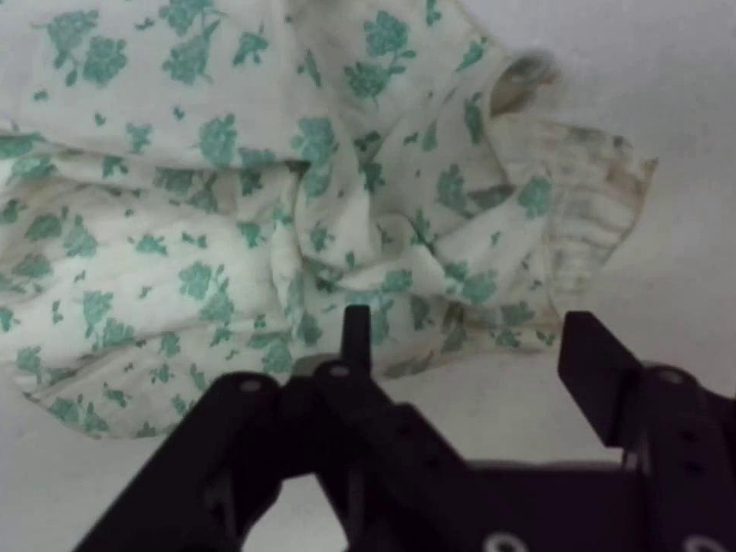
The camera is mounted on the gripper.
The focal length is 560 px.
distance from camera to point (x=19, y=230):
19.7 centimetres
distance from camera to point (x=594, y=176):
21.5 centimetres
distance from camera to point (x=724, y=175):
22.6 centimetres
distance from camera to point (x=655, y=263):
24.6 centimetres
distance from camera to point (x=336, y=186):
19.2 centimetres
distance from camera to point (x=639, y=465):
9.7 centimetres
